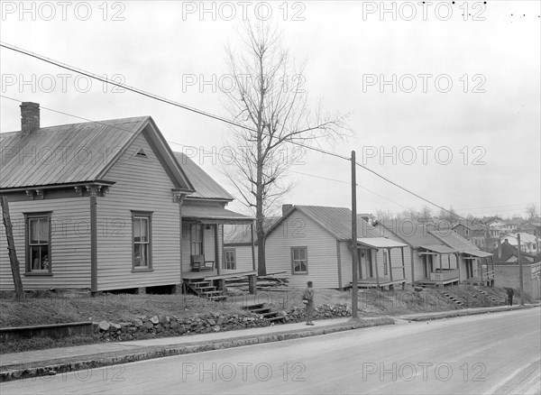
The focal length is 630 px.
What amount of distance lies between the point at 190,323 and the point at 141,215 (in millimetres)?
5885

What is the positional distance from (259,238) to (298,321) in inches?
552

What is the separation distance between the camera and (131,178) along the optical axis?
73.5 feet

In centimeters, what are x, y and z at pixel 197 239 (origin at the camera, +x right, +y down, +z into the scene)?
(-323, 184, 2794)

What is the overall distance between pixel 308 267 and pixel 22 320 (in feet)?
80.3

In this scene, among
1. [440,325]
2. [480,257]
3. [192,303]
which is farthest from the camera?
[480,257]

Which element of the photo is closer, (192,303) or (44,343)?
(44,343)

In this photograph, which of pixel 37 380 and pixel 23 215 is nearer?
pixel 37 380

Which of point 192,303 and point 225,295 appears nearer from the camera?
point 192,303

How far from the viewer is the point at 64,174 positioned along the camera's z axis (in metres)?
21.2

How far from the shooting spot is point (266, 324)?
69.3ft

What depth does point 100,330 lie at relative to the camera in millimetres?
15938

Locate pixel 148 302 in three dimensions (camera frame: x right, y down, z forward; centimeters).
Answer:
(-373, 321, 1941)

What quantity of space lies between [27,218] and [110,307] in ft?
19.7

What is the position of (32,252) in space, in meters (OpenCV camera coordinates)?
(-8.15, 1.90, 21.78)

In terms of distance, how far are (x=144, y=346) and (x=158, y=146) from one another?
1043 centimetres

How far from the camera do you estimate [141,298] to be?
65.3ft

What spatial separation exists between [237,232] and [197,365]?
3206 cm

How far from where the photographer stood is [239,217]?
27.7 m

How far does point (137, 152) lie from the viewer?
22844 millimetres

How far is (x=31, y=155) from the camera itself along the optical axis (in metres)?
23.3

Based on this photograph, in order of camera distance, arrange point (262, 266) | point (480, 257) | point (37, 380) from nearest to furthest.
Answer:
point (37, 380) < point (262, 266) < point (480, 257)

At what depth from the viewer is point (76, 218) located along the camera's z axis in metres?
20.8
